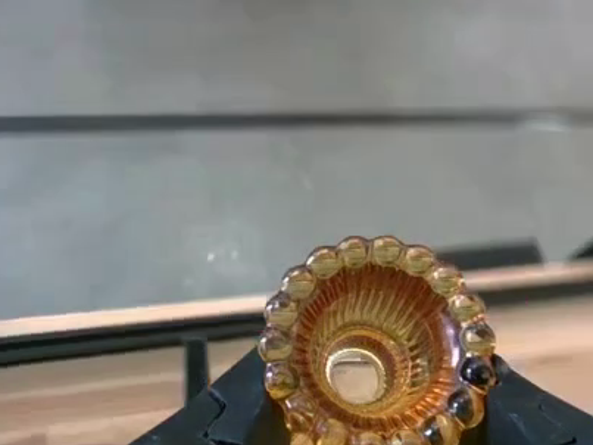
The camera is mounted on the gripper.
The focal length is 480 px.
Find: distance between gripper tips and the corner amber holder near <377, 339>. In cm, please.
Roughly 1.7 centimetres.
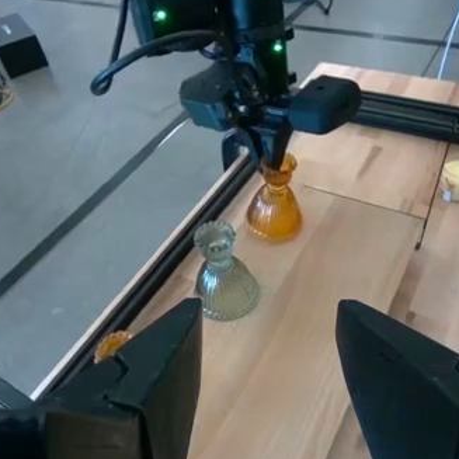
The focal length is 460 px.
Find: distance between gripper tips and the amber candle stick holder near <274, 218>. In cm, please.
Roughly 42.2 centimetres.
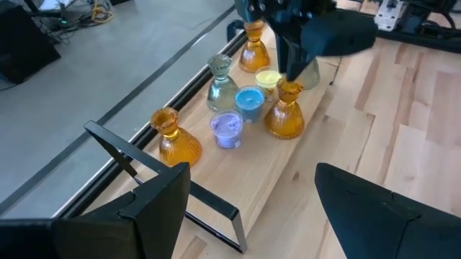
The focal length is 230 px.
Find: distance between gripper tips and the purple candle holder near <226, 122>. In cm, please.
Roughly 26.7 centimetres.
